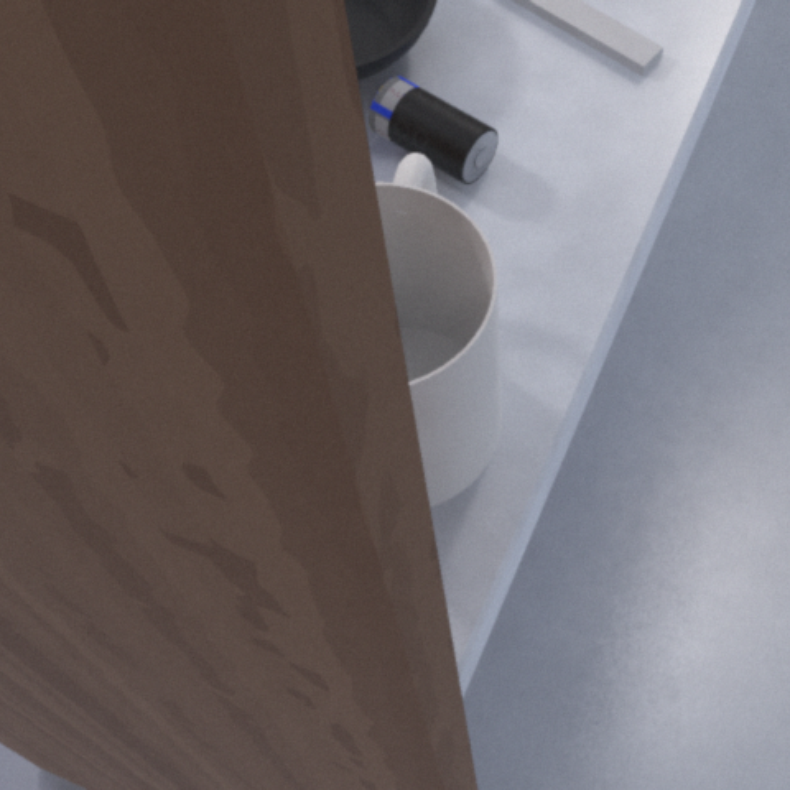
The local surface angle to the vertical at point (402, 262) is 0 degrees.
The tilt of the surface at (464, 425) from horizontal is 90 degrees.
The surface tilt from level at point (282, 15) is 90 degrees.
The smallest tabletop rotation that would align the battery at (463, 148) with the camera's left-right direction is 39 degrees.
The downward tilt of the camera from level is 61 degrees.
